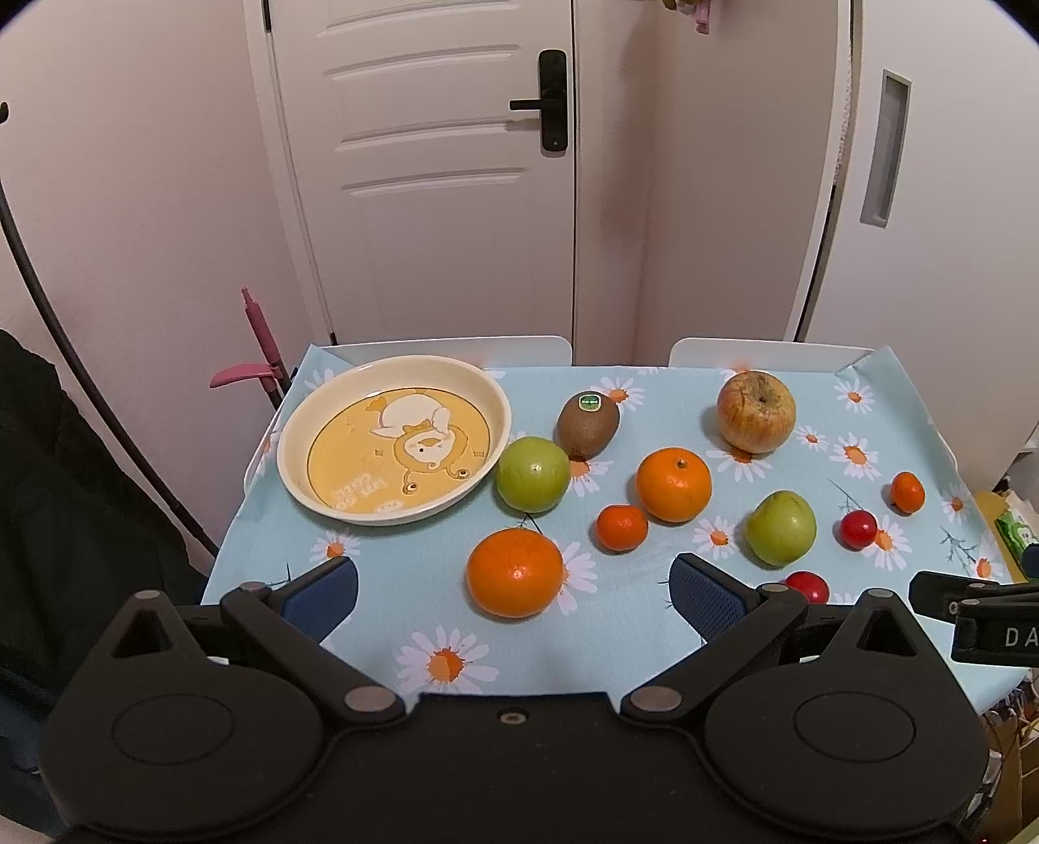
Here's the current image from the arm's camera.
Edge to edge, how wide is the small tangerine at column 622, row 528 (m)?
0.038 metres
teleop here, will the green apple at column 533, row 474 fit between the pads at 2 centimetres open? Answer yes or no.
no
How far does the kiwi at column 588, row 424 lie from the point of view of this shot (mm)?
387 millimetres
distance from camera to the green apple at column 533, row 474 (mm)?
336 millimetres
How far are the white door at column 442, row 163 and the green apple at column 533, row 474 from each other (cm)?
107.8 centimetres
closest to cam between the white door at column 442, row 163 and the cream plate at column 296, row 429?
the cream plate
